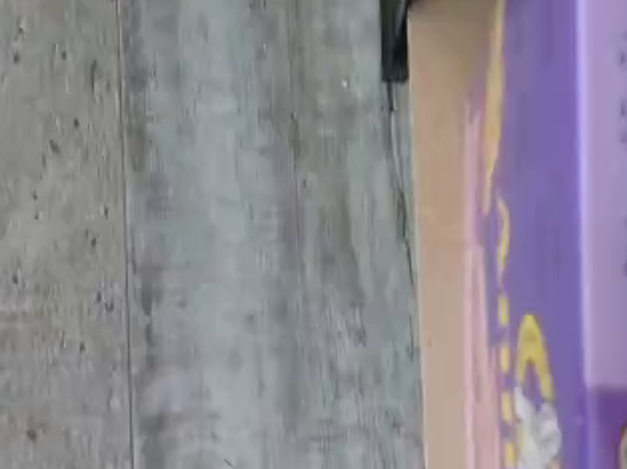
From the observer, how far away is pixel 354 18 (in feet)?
1.279

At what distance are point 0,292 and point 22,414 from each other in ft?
0.127

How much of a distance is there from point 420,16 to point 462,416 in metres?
0.104

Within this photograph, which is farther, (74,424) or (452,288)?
(74,424)

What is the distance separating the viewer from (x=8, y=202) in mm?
389

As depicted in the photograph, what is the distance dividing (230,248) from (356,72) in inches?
2.75

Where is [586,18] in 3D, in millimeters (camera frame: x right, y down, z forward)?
(26, -21, 113)

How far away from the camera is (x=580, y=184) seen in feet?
0.371

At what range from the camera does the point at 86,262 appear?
0.387 m

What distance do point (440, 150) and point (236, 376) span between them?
0.113 m

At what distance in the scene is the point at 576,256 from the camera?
11.4 centimetres

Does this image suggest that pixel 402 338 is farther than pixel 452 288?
Yes

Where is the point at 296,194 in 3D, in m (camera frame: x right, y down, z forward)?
(-0.005, -0.013, 0.387)

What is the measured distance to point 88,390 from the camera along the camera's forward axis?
0.385m

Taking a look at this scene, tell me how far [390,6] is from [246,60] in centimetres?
5.7

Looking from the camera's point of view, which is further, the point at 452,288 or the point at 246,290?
the point at 246,290

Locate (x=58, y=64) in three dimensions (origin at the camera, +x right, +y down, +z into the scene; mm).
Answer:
(-82, -55, 391)

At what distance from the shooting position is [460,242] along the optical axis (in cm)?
31.0

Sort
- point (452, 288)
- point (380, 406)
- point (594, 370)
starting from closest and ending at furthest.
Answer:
point (594, 370), point (452, 288), point (380, 406)

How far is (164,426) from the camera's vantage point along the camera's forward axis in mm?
384

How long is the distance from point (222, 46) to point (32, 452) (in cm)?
14.1

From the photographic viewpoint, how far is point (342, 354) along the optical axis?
38.4cm

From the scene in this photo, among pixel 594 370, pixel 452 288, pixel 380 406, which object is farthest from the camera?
pixel 380 406
